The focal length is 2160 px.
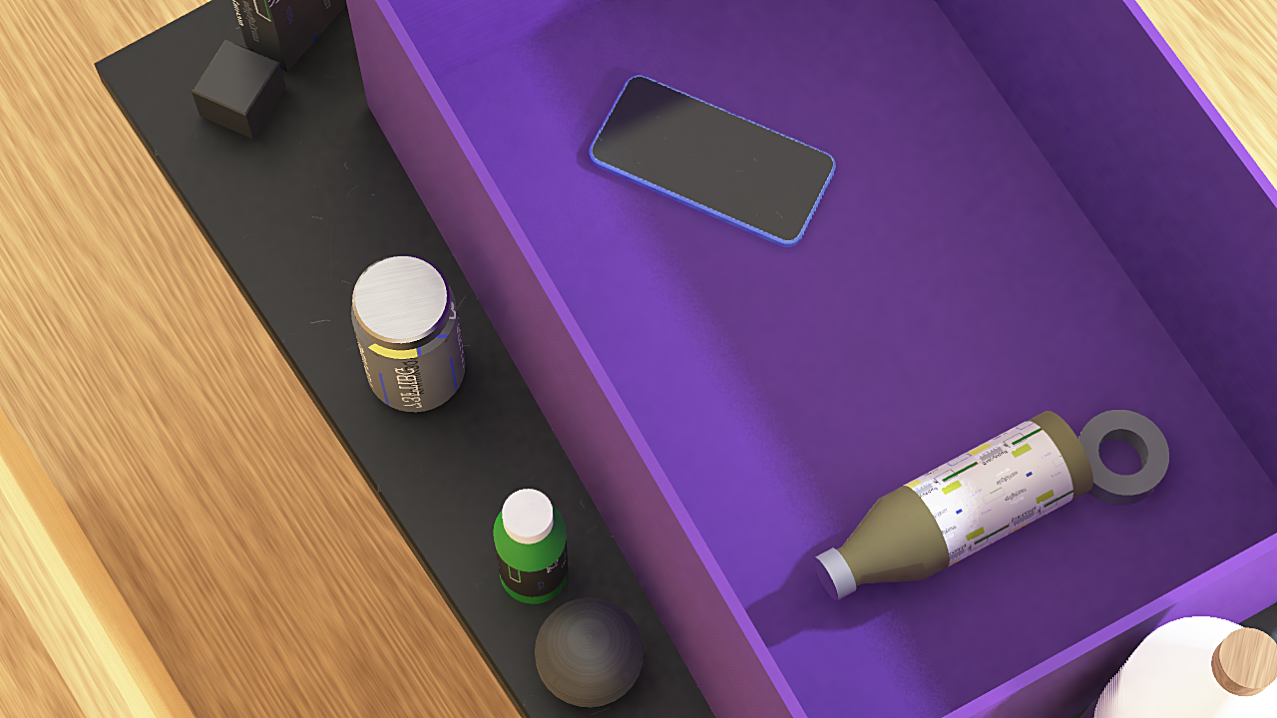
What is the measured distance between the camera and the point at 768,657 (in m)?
1.133

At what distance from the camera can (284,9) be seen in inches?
57.68

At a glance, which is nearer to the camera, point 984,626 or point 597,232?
point 984,626

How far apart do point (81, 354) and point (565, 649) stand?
998mm

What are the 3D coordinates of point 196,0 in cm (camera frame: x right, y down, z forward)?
(-47.0, -38.1, 229.9)

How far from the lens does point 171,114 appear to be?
4.947 ft

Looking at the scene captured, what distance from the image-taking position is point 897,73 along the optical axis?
1524mm

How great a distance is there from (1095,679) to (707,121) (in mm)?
480

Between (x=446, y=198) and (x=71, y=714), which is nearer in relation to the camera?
(x=446, y=198)

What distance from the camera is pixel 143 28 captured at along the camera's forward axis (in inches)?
89.95

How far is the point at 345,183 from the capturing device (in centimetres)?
148.8

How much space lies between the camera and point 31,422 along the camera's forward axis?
2107 mm

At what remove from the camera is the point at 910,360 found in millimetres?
1437

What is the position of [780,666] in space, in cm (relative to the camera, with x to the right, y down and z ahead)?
(8.9, 19.2, 135.4)

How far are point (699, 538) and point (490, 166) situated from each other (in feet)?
1.399

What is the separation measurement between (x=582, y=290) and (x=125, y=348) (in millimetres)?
831

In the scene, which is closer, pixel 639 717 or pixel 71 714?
pixel 639 717
